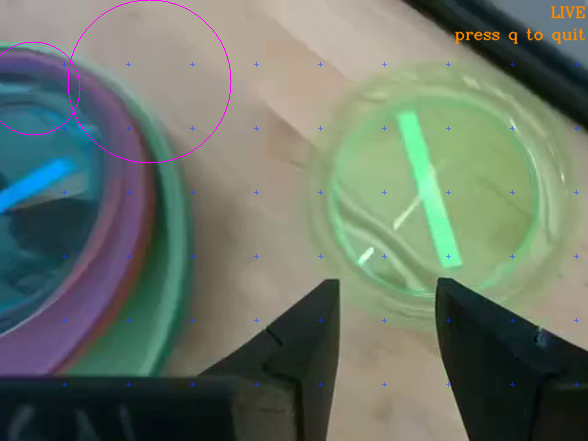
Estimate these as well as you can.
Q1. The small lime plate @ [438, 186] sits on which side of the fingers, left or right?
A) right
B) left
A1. A

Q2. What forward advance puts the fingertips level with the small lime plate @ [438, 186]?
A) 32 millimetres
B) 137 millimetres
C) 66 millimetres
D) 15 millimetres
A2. B

